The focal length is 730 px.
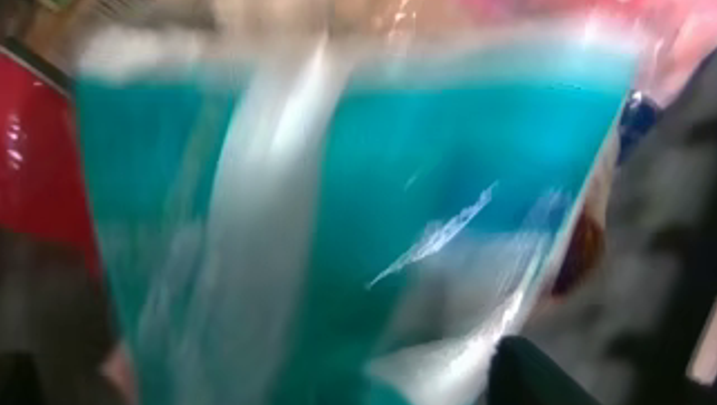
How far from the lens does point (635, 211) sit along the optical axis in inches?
9.85

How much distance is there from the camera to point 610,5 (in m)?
0.20

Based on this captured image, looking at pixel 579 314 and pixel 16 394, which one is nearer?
pixel 16 394

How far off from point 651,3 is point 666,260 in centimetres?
8.9

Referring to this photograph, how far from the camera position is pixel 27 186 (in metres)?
0.21

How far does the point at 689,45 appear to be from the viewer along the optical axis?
19.6 centimetres

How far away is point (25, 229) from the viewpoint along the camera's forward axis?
21.7 centimetres

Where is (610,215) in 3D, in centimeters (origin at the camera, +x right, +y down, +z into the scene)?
(7.9, 0.4, 25.1)

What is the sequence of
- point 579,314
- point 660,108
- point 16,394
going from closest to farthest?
point 16,394 → point 660,108 → point 579,314

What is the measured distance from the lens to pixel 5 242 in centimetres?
24.3

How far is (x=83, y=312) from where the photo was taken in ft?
0.80

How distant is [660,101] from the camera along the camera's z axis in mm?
197

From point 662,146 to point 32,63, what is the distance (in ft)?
0.66

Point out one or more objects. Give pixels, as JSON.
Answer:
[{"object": "teal packet", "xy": [340, 247]}]

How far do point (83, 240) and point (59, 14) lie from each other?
7.1 centimetres

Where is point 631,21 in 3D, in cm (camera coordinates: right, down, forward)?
(6.8, -4.6, 19.5)

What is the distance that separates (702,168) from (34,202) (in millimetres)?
210
